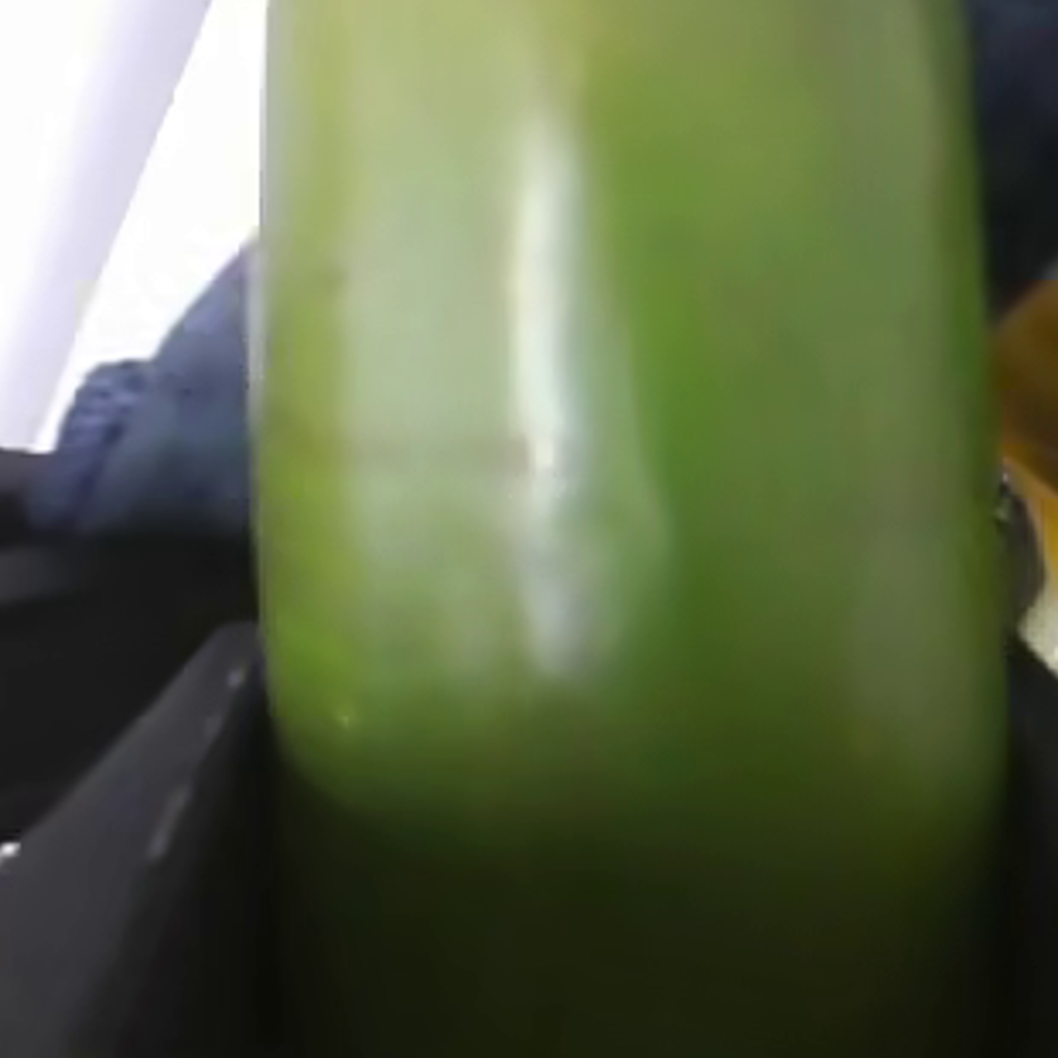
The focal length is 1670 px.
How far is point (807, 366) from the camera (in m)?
0.085
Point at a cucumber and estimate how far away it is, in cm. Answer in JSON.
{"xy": [633, 612], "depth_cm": 8.3}
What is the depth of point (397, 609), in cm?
8.7
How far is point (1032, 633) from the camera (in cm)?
24.4
